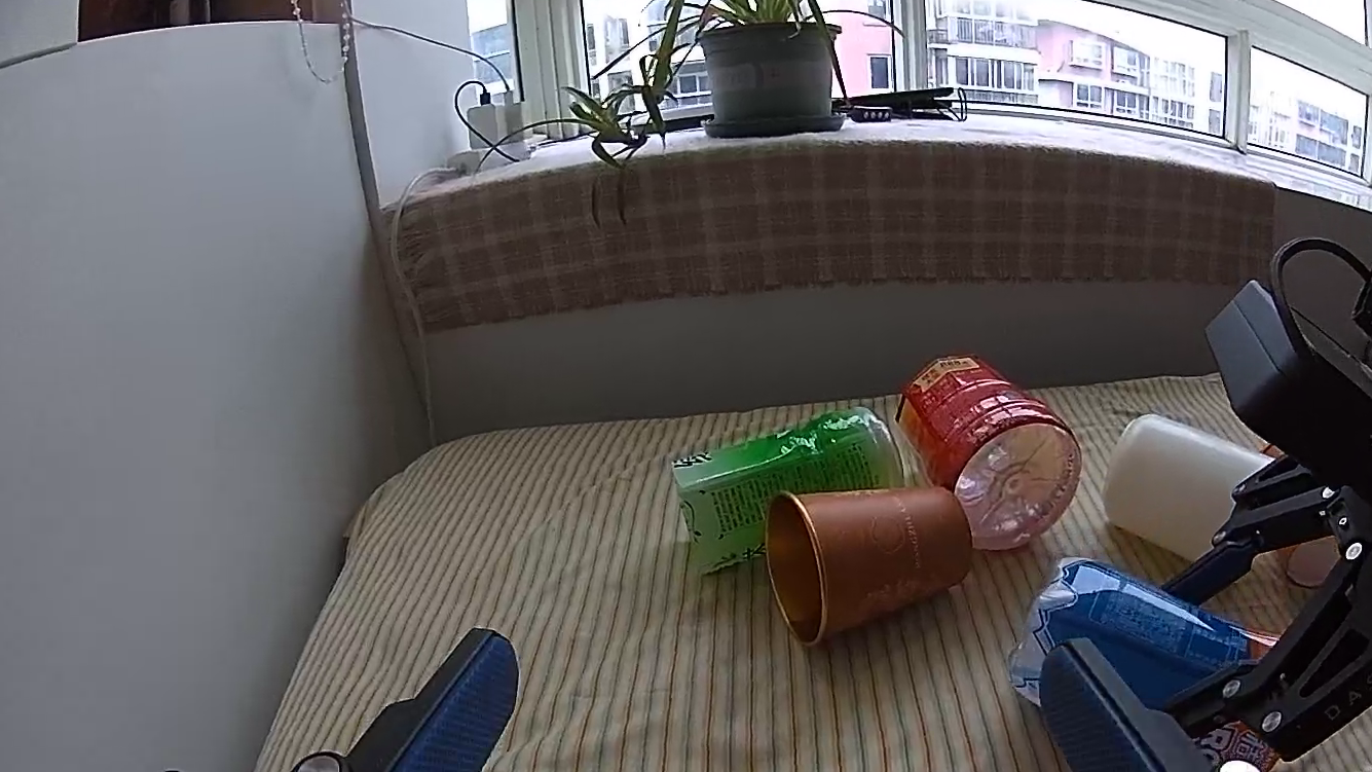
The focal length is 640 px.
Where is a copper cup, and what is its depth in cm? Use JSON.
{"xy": [852, 558], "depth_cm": 25.9}
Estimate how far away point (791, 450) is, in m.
0.326
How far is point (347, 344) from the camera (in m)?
0.443
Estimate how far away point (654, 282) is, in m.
0.529
